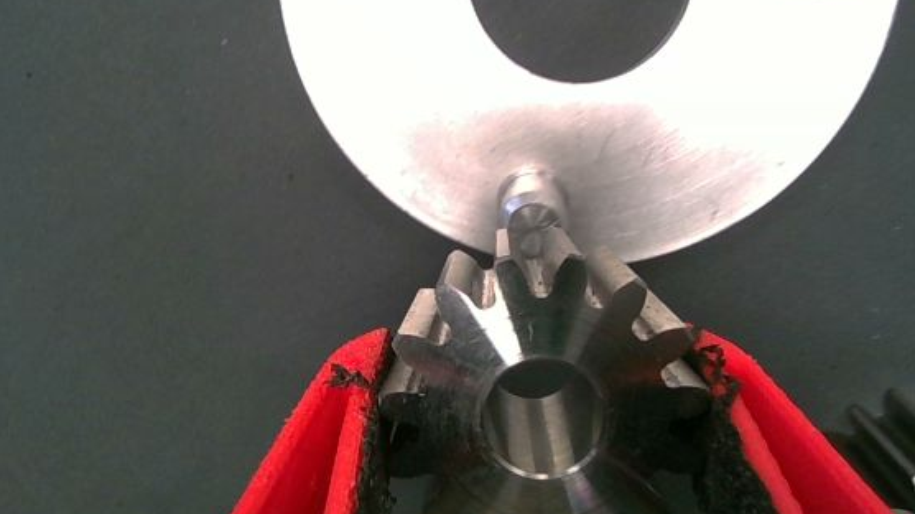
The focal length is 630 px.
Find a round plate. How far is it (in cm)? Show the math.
Location: (664, 152)
Opposite edges: (287, 27), (889, 27)
Apparent size = 889 - 287 = 602 px
True size ≈ 13.2 cm
Distance from the camera = focal length · true size / apparent size = 630 · 13.2 / 602 = 13.8 cm
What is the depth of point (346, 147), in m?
0.149
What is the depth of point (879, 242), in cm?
15.3
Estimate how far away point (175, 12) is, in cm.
15.3
